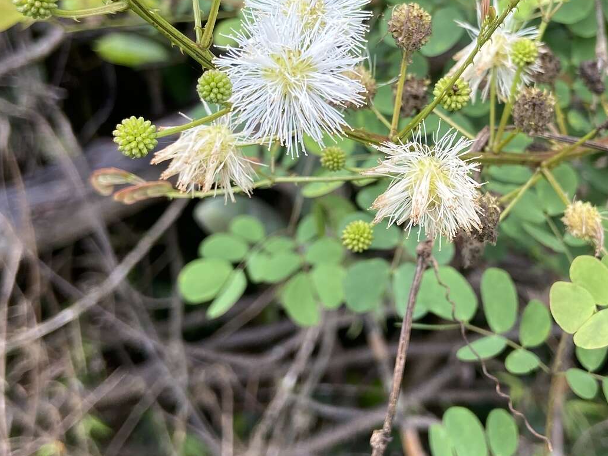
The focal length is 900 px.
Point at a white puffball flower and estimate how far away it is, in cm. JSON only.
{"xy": [291, 80], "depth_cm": 13.8}
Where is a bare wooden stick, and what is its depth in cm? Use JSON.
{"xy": [387, 419], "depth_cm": 14.1}
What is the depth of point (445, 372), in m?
0.339
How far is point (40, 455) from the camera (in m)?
0.339
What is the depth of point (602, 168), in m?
0.194
